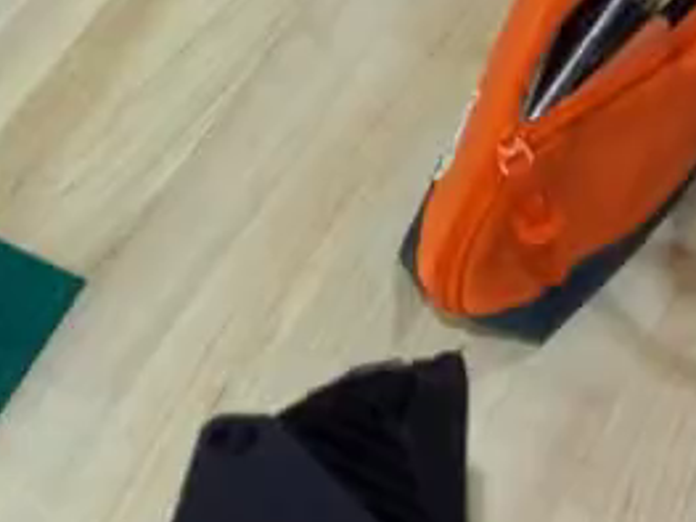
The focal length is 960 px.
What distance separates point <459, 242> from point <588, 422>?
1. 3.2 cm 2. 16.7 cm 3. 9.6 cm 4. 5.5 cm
3.
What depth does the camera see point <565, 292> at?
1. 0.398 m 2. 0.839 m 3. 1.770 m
1.
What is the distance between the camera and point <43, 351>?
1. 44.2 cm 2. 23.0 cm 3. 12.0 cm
1.
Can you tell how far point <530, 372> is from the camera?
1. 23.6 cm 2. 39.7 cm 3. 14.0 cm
2.
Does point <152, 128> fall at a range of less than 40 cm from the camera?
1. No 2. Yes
1.
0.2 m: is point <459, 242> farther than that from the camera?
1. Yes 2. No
1.
